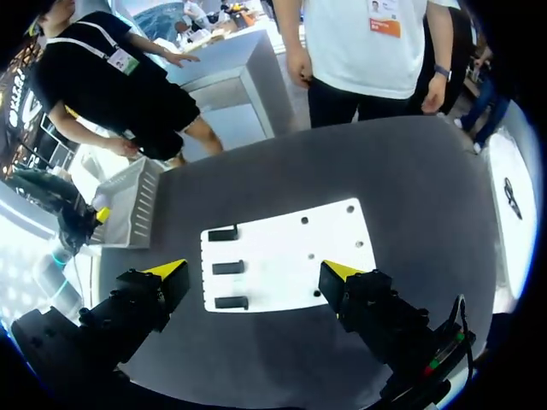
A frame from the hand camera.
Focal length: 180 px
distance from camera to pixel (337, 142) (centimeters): 34
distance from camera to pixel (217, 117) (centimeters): 100
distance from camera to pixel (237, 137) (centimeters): 107
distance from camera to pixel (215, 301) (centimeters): 26
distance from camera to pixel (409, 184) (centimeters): 26
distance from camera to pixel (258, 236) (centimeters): 31
